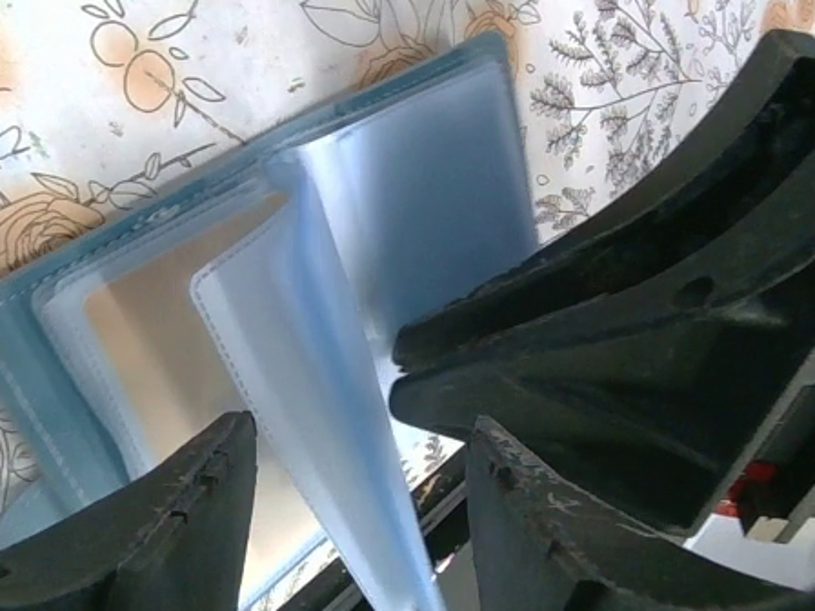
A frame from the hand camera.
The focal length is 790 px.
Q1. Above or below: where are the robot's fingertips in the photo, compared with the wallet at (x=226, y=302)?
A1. below

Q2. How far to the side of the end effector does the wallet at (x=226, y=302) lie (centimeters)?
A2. 2.2 centimeters left

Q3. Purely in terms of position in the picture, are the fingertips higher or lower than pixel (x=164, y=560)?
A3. higher

